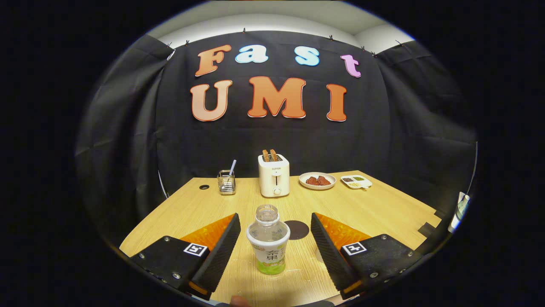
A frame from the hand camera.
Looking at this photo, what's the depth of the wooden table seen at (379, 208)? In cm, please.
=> 38.1 centimeters
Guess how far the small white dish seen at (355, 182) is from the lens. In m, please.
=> 0.610 meters
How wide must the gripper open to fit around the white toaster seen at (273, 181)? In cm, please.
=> 10.7 centimeters
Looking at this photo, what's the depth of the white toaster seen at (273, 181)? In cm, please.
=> 50.2 centimeters
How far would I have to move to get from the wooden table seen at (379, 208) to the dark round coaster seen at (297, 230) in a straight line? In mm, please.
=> 324 millimeters
